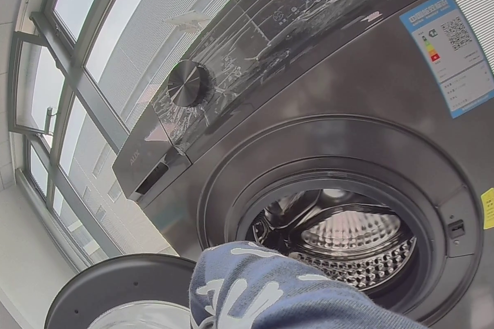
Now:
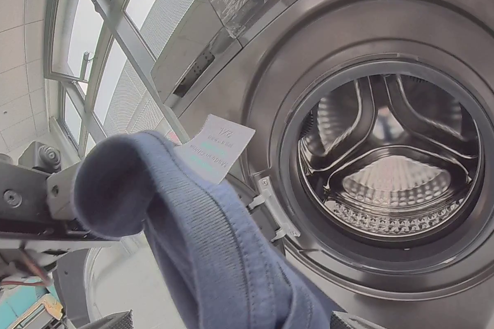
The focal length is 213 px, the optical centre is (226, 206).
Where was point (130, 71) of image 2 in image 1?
[91, 125]
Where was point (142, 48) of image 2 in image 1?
[101, 102]
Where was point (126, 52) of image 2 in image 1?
[86, 108]
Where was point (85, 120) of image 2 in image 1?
[52, 173]
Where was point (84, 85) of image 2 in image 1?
[49, 137]
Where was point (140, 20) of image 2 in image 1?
[99, 72]
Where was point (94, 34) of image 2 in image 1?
[57, 86]
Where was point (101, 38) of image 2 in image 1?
[63, 93]
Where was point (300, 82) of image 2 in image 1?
[246, 194]
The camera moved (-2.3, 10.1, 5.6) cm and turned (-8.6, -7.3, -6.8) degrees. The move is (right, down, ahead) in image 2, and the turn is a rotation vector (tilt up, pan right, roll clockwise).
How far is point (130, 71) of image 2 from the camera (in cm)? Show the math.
Same point in image 1: (91, 125)
Lens distortion: too large to triangulate
Depth by eye ≈ 147.1 cm
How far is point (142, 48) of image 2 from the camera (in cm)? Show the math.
Same point in image 1: (101, 102)
Lens distortion: too large to triangulate
Depth by eye ≈ 124.4 cm
